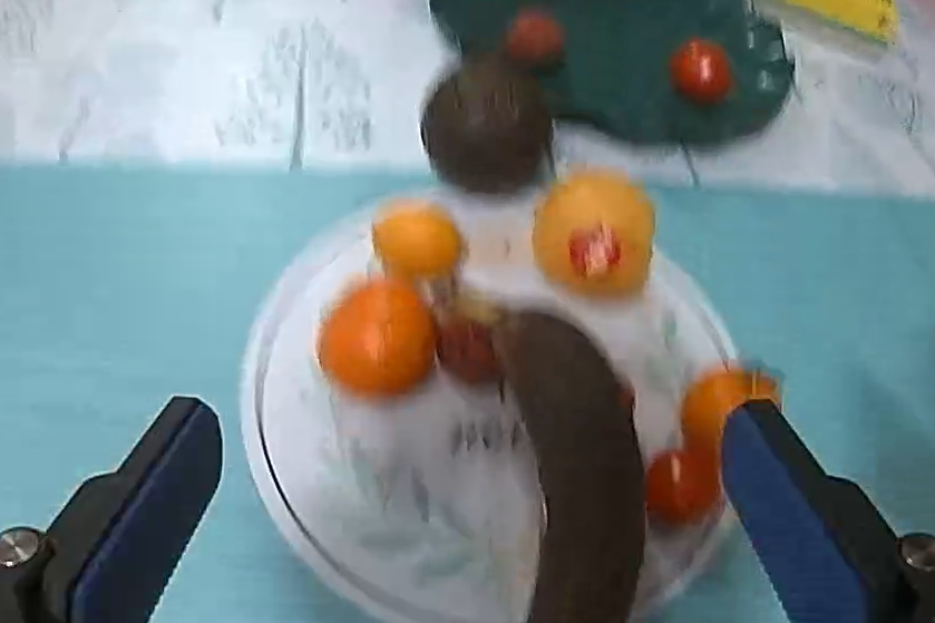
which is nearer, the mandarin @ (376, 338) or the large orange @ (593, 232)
the mandarin
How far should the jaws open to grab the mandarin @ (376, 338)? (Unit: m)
about 0.043 m
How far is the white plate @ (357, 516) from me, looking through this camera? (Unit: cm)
about 22.1 cm
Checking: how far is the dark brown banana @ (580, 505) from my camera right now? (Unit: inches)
about 7.7 in
